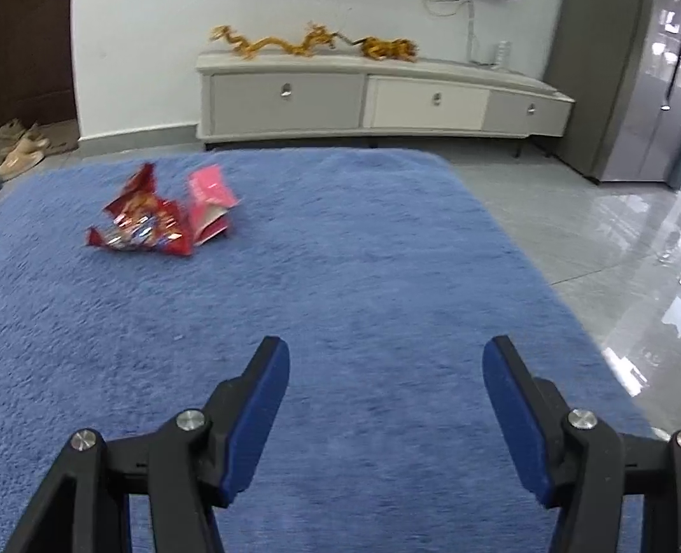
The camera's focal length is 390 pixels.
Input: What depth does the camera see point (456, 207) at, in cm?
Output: 40.2 cm.
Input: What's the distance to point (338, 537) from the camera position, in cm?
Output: 16.4 cm.
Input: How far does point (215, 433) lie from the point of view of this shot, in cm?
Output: 7.8 cm.
